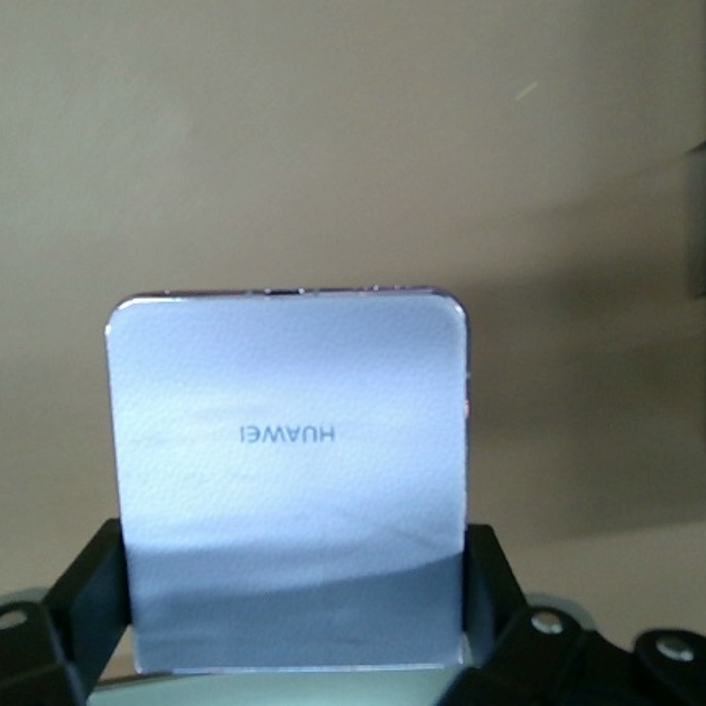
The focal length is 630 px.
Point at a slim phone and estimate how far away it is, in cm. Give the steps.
Pixel: (289, 421)
Edges: (286, 292), (292, 667)
Size in pixels = sqrt((292 - 286)^2 + (667 - 292)^2) = 375 px
Physical size: about 8.4 cm
Distance = focal length * physical size / size in pixels = 630 * 8.4 / 375 = 14.1 cm
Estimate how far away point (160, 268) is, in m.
0.364
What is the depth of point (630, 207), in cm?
37.1
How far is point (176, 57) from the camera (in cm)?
34.5
